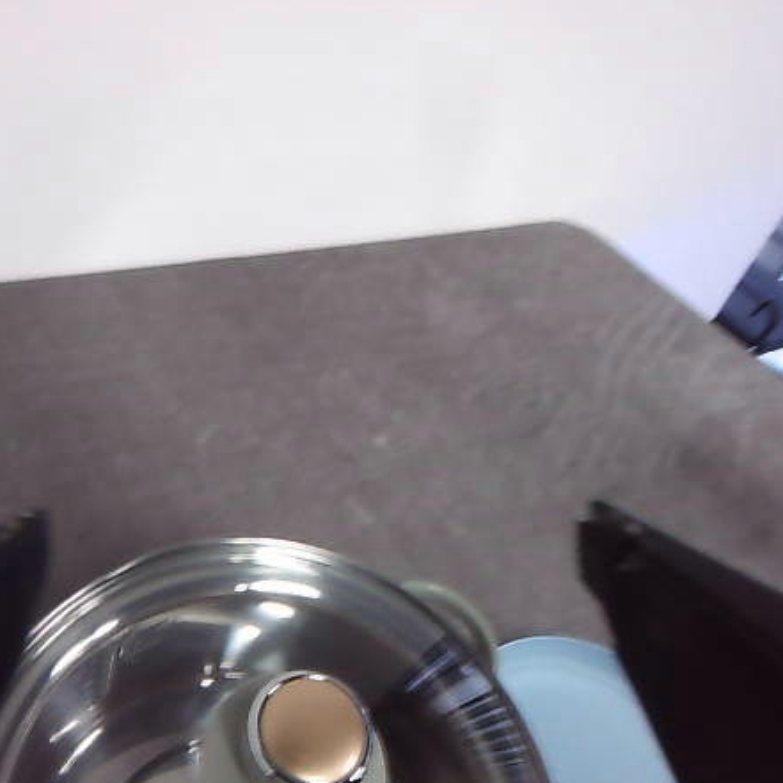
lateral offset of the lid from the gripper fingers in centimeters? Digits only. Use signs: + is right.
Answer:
-4.5
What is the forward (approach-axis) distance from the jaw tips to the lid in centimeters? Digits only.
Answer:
20.7
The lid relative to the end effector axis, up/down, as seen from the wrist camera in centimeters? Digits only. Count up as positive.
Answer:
-20.5
